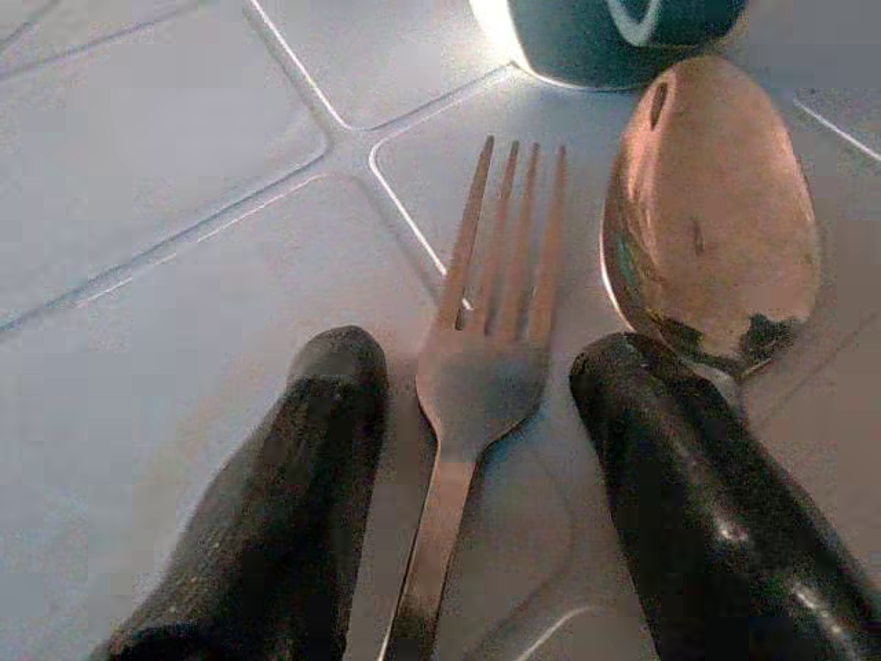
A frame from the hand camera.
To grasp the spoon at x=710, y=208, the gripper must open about 4.5cm.
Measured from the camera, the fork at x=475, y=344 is 10.3cm away.
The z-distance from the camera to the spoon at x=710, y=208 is 10.4cm.
